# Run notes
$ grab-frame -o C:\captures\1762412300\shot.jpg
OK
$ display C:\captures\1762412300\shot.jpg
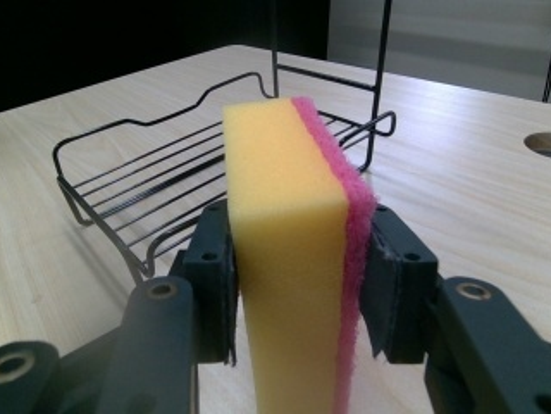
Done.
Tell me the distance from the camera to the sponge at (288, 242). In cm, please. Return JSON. {"estimate_cm": 8.0}
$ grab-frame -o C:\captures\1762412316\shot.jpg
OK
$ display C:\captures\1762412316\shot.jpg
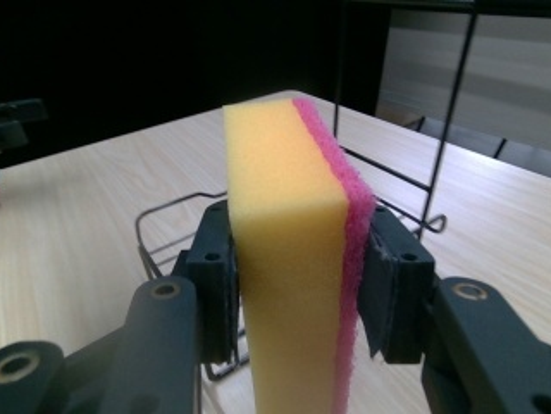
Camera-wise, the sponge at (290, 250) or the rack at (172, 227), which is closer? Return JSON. {"estimate": "sponge"}
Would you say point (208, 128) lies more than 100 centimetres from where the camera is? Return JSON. {"estimate": false}
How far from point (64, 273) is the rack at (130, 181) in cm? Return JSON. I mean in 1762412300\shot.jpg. {"estimate_cm": 10.5}
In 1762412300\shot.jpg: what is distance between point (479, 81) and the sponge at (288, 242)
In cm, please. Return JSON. {"estimate_cm": 146.3}
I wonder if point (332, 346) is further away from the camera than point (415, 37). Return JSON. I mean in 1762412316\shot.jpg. {"estimate": false}
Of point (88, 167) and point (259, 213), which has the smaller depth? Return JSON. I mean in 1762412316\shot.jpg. {"estimate": "point (259, 213)"}
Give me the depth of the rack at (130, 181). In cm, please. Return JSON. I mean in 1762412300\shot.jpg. {"estimate_cm": 31.1}
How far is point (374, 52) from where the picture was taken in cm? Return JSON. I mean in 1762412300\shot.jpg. {"estimate_cm": 151.1}
